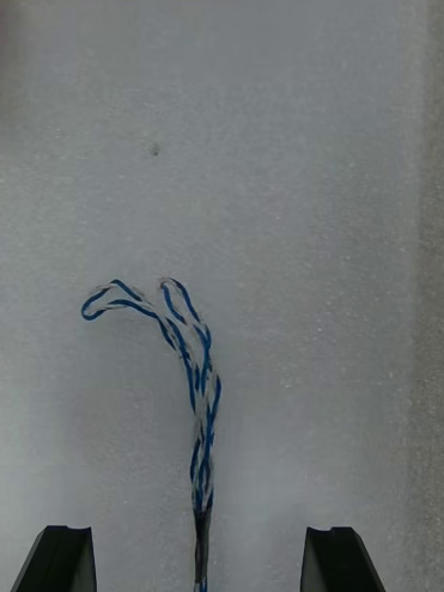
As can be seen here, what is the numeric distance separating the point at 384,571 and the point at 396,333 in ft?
0.221

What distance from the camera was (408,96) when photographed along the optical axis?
118 mm

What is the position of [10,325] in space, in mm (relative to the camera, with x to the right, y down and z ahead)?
(-57, 8, 125)

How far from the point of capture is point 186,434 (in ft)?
0.414

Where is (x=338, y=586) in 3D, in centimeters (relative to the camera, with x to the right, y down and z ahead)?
(2.1, 5.3, 8.4)

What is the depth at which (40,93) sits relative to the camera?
12.0 centimetres

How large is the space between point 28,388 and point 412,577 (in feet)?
0.389

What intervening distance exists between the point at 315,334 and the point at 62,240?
70 mm

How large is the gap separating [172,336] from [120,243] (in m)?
0.028

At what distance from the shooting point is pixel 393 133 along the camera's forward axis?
11.9 cm

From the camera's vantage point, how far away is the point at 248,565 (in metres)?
0.129

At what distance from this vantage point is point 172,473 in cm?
12.7

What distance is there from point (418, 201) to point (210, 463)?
8.7cm

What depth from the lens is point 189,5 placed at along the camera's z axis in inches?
4.60

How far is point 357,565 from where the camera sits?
3.51 inches

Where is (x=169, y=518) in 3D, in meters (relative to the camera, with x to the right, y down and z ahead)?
(-0.015, 0.062, 0.128)

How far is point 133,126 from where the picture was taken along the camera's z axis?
120 mm

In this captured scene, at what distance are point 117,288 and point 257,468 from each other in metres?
0.061
